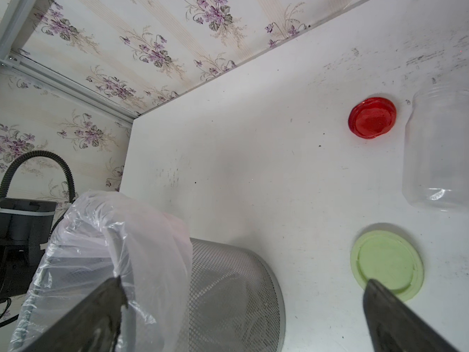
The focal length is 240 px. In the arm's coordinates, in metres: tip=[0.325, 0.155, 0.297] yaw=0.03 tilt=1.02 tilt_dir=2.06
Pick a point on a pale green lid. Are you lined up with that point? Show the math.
Pale green lid: at (385, 258)
Where the gripper would land, going straight down: (373, 275)
Offset right in the image ≈ 0.017 m
Offset up in the image ≈ 0.021 m
Image right, in the arm's axes = (cos(yaw), sin(yaw)) = (cos(0.03), sin(0.03)) = (1.000, 0.030)
Image up, in the arm's axes = (-sin(yaw), cos(yaw)) = (-0.030, 1.000)
Move = offset right × image right + offset up × image up = 0.017 × (1.000, 0.030) + 0.021 × (-0.030, 1.000) = (0.016, 0.022) m
Goal = tip + move = (0.325, 0.155) + (0.016, 0.022) = (0.341, 0.177) m
Length of the move = √(0.016² + 0.022²) = 0.027 m
Lined up (within 0.02 m)? 0.027 ≥ 0.02, so no
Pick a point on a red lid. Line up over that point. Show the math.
Red lid: at (373, 114)
Where the gripper would land, going straight down: (373, 275)
Offset right in the image ≈ 0.041 m
Offset up in the image ≈ 0.213 m
Image right, in the arm's axes = (cos(yaw), sin(yaw)) = (cos(0.03), sin(0.03)) = (1.000, 0.030)
Image up, in the arm's axes = (-sin(yaw), cos(yaw)) = (-0.030, 1.000)
Move = offset right × image right + offset up × image up = 0.041 × (1.000, 0.030) + 0.213 × (-0.030, 1.000) = (0.035, 0.214) m
Goal = tip + move = (0.325, 0.155) + (0.035, 0.214) = (0.360, 0.369) m
Length of the move = √(0.035² + 0.214²) = 0.217 m
Already lined up (within 0.02 m)? 0.217 ≥ 0.02, so no
